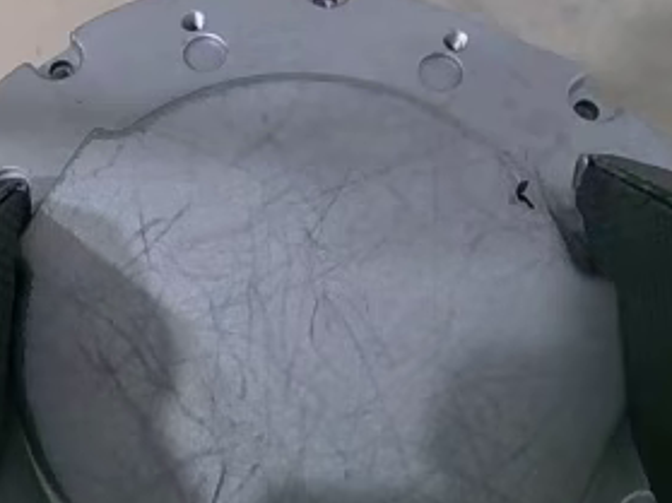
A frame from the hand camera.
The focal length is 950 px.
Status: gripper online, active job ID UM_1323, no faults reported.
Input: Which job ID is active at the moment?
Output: The active job ID is UM_1323.
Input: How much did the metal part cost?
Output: The photo can't tell me that.
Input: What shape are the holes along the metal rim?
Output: Round
Input: Please determine how far apart the surface at (104, 217) and the surface at (179, 489) are.
Output: 2.9 cm
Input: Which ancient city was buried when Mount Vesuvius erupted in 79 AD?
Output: Pompeii
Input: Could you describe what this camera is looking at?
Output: A grey metal part with a large, scratched flat face fills most of the view. Its outer rim has several small holes and round marks, and dark gripper fingers reach in from the left and right. The background behind it is a plain, blurry beige.
Input: Estimate how far the point at (299, 381) lies from the surface at (157, 374) in the physical scene.
Output: 1.4 cm
